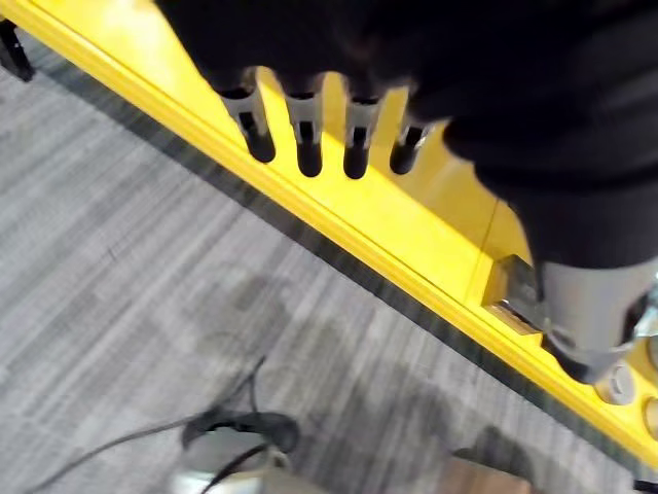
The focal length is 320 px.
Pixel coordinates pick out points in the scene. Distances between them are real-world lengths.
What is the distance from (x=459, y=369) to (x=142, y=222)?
736 mm

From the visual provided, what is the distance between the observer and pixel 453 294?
553 millimetres

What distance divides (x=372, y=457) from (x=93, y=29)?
2.823ft

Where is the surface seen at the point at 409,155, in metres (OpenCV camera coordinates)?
(0.033, -0.048, 0.141)

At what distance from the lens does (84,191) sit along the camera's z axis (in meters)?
0.576

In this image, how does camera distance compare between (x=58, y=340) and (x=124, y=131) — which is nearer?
(x=58, y=340)

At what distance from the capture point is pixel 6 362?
0.453 meters

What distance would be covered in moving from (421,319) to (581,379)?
1.933 ft

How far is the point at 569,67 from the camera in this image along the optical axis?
61mm

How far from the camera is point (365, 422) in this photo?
62.6cm

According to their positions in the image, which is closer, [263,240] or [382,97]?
[382,97]

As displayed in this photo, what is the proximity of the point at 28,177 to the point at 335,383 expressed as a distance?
654 millimetres

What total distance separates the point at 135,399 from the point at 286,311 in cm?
27.9

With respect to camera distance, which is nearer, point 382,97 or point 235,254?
point 382,97

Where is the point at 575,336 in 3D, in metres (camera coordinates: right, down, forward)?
(0.106, 0.031, 0.143)

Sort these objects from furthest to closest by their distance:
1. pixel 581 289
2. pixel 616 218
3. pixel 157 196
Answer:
pixel 157 196, pixel 581 289, pixel 616 218

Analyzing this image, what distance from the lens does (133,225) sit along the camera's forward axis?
0.585 meters

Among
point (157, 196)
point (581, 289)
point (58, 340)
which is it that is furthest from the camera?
point (157, 196)

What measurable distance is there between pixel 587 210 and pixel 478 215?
0.604 meters

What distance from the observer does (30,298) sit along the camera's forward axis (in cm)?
49.1

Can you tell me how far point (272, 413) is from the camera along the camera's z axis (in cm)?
56.8

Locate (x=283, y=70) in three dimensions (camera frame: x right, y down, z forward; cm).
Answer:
(-1.2, -4.6, 7.7)

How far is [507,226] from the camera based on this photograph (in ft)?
2.171
